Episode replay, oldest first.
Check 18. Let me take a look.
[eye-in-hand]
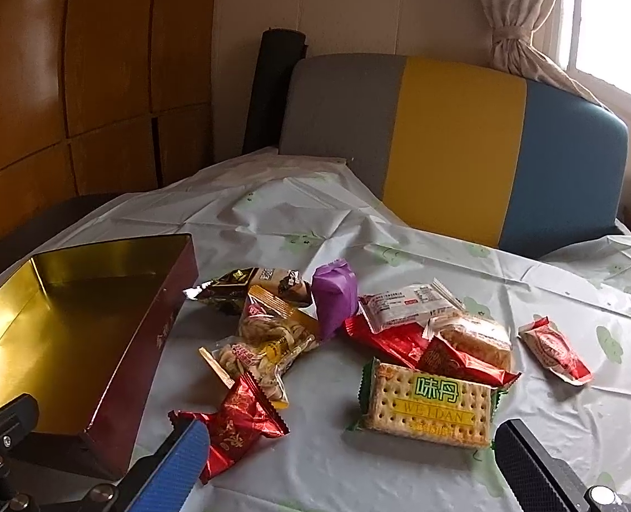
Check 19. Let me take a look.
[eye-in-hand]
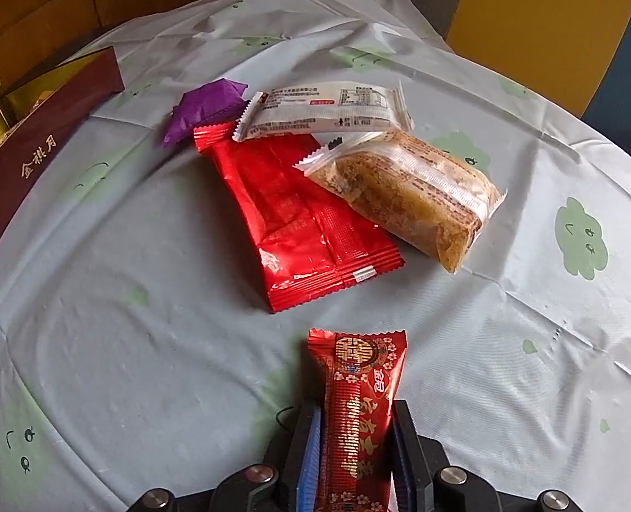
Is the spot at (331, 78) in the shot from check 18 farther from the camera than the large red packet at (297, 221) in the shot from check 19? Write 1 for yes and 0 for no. 1
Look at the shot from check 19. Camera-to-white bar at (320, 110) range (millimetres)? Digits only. 162
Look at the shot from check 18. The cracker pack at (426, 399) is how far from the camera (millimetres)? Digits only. 206
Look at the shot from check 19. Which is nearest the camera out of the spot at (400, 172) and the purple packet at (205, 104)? spot at (400, 172)
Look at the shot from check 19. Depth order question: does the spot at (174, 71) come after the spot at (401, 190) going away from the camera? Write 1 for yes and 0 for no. 1
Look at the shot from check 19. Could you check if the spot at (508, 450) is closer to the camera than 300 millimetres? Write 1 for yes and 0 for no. 1
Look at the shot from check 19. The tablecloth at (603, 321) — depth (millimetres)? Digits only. 133
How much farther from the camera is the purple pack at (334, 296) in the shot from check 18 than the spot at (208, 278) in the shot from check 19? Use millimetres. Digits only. 131
